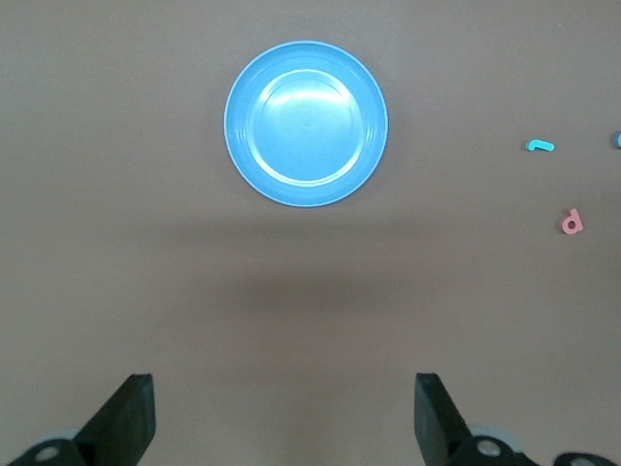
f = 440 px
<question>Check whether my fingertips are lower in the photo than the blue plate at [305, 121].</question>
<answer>yes</answer>
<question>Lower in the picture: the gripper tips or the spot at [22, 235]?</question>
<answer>the gripper tips</answer>
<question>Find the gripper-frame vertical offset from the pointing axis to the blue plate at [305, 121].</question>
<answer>up by 14cm</answer>
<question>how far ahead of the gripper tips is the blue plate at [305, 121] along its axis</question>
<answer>roughly 40cm</answer>
